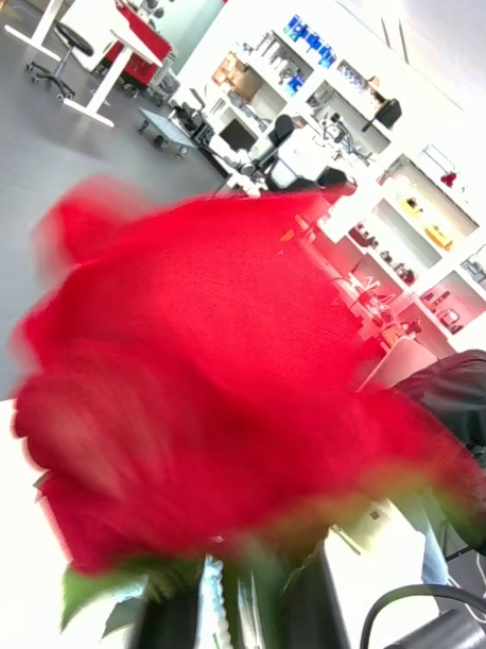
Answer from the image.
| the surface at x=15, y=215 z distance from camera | 6.8 feet. |
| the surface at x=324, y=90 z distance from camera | 18.0 feet. |
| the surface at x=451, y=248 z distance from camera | 16.6 feet. |
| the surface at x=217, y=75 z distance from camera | 19.7 feet. |
